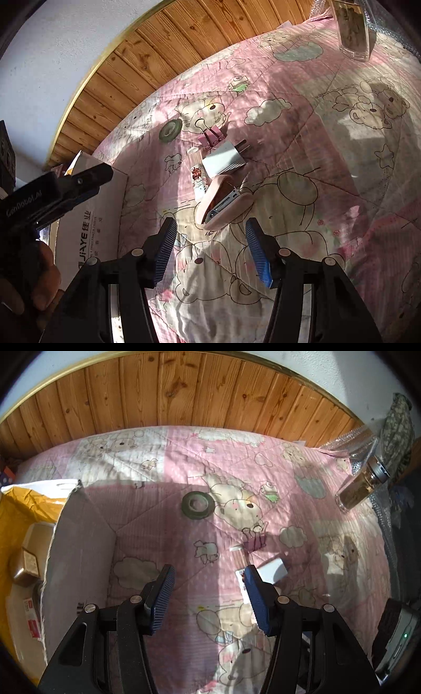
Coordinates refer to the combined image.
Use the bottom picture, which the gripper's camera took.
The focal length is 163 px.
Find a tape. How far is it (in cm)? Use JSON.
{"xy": [198, 504], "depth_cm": 25.7}
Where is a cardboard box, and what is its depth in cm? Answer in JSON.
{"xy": [79, 552], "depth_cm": 11.1}
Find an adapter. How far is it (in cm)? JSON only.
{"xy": [274, 574], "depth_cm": 20.6}
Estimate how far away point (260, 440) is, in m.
0.390
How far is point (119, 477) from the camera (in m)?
0.259
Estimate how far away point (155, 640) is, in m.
0.159
